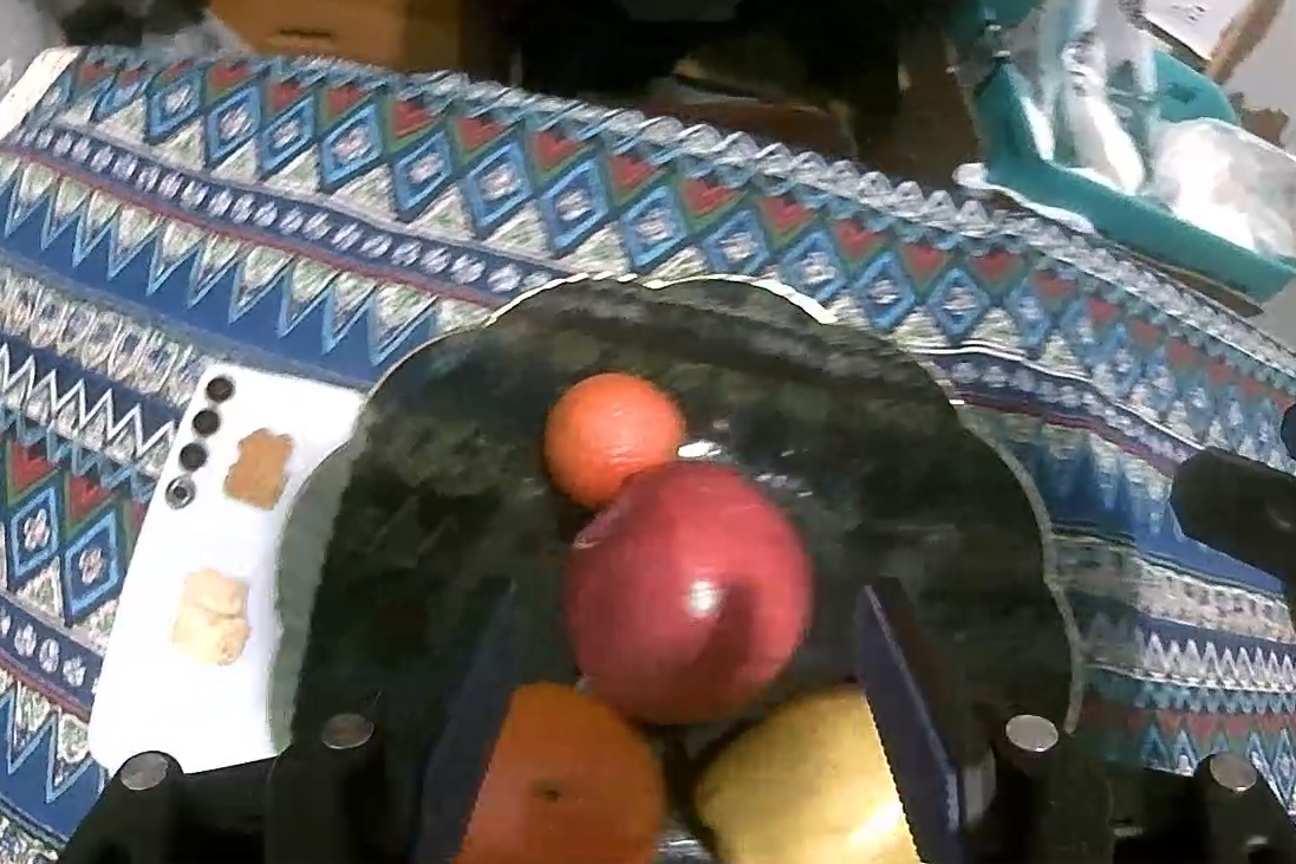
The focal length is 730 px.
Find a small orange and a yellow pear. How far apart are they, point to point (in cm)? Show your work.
Small orange: at (613, 433), depth ≈ 22.7 cm
Yellow pear: at (808, 799), depth ≈ 16.2 cm
Offset across the image ≈ 10.6 cm
Depth offset = 22.7 - 16.2 = 6.5 cm
Total distance = sqrt(offset across the image^2 + depth offset^2) = sqrt(10.6^2 + 6.5^2) = 12.4 cm
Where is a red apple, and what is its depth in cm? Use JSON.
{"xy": [690, 591], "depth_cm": 18.0}
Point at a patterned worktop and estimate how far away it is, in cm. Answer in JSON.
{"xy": [808, 244], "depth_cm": 31.8}
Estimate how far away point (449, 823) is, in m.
0.072
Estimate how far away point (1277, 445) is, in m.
0.349
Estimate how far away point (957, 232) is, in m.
0.336
